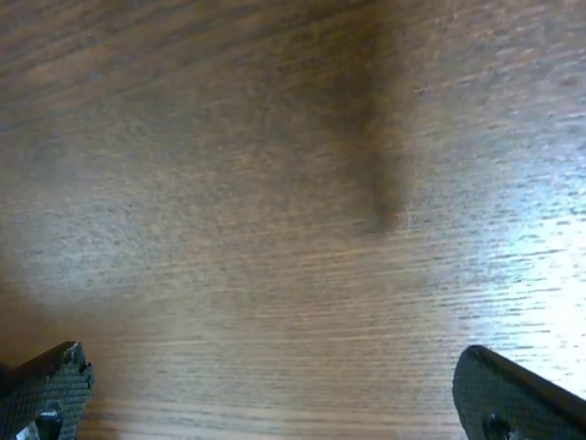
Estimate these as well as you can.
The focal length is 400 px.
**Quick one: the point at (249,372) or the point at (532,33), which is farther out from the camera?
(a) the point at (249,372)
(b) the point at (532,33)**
(a)

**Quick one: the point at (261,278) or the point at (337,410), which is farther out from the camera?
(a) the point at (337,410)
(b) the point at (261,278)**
(a)

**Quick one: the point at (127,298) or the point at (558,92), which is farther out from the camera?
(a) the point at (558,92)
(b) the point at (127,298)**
(b)

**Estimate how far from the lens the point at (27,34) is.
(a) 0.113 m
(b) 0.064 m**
(a)

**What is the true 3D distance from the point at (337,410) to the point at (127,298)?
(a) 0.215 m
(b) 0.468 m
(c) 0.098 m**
(c)

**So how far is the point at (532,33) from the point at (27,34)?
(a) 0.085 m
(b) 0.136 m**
(b)

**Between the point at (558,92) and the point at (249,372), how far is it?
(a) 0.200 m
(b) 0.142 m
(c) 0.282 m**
(b)

